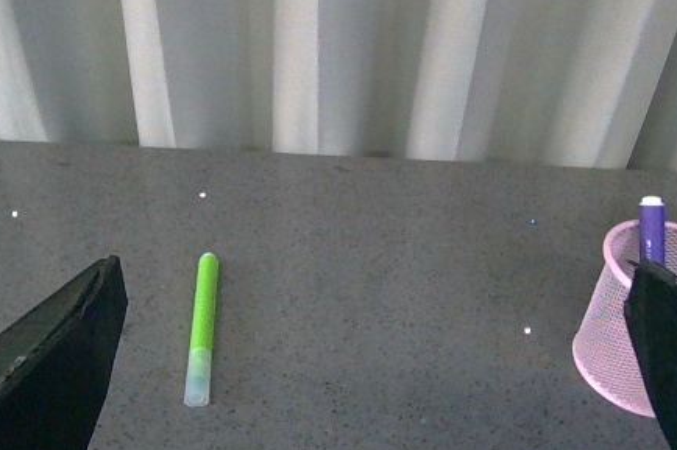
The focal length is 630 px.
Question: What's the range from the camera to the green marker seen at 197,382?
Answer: 0.405 m

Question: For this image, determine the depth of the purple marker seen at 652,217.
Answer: 0.403 m

